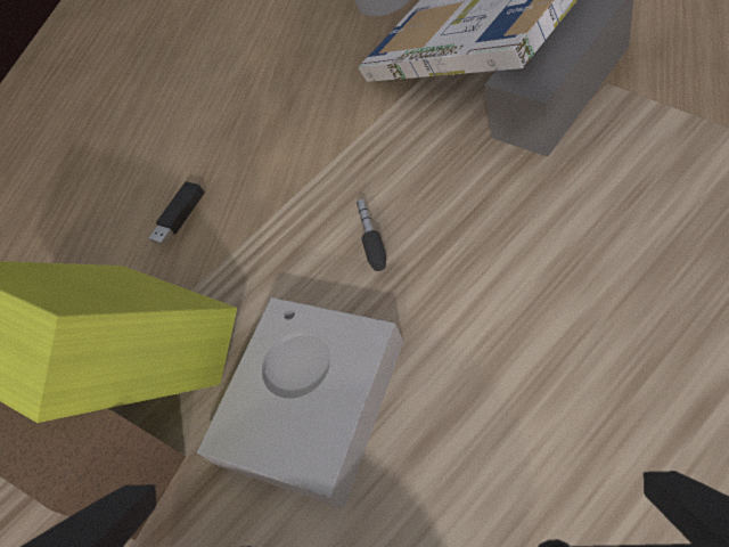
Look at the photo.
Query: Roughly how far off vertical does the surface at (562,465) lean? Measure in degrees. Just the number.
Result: 90
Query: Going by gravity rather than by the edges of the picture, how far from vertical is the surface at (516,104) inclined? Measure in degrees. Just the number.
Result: 0
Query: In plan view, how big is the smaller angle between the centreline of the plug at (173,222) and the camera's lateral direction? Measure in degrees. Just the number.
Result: 64
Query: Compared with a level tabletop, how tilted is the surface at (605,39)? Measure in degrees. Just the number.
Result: 90
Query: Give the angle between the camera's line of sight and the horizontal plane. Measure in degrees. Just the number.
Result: 53
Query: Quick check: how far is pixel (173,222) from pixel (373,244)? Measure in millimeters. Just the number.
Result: 150
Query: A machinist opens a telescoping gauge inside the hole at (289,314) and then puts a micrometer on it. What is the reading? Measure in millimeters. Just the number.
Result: 6
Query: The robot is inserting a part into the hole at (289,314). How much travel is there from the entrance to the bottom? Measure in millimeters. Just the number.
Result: 5
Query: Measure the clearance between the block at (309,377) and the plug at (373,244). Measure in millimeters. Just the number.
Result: 38
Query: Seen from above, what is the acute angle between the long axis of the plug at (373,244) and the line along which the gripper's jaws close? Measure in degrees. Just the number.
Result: 78
